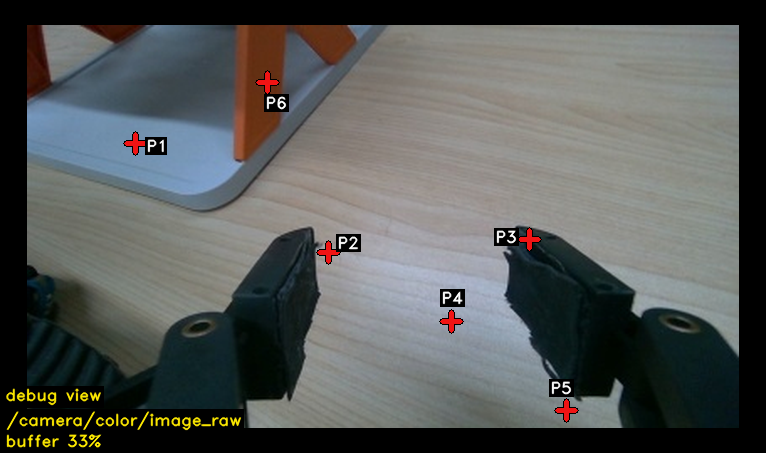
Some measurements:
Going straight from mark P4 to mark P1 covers 0.231m.
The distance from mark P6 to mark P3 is 0.172m.
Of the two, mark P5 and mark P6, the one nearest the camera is mark P5.
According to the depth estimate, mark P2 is 0.176m from the camera.
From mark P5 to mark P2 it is 0.114m.
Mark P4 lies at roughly 0.147m from the camera.
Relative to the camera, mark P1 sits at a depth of 0.239m.
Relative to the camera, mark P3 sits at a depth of 0.092m.
